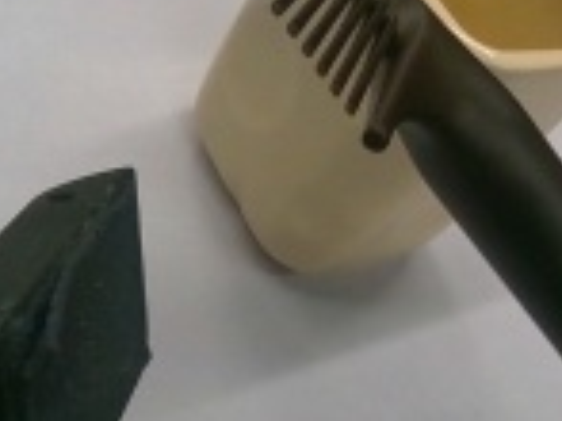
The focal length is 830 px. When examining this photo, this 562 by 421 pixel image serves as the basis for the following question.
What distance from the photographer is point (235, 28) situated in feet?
0.860

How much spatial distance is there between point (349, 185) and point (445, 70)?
0.399ft

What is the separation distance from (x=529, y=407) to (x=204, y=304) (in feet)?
0.415

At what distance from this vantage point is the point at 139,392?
0.234 metres

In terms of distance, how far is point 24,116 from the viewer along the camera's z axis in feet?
0.893

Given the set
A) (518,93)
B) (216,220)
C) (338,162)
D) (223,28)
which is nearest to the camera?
(518,93)

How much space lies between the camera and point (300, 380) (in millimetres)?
260

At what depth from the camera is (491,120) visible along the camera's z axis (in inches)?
4.70

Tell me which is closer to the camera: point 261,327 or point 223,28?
point 261,327

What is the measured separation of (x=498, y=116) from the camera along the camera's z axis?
0.393 feet

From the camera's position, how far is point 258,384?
25.2 cm

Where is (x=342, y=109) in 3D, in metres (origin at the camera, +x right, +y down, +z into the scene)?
(0.017, -0.028, 0.230)

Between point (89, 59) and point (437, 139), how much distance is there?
206 mm

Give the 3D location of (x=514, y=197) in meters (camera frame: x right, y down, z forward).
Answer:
(0.034, -0.002, 0.120)

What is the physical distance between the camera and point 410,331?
29.2 cm

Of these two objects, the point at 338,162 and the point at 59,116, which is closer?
the point at 338,162

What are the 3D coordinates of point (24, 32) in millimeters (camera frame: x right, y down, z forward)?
(-88, -61, 293)

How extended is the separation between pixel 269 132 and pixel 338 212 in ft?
0.108

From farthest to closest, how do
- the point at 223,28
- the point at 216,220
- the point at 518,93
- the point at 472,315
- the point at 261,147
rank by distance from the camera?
the point at 223,28 > the point at 472,315 > the point at 216,220 > the point at 261,147 > the point at 518,93

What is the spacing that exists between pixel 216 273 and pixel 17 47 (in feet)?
0.339

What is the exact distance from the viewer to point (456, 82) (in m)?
0.119

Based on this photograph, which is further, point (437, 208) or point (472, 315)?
point (472, 315)

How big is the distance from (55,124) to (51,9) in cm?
5.4
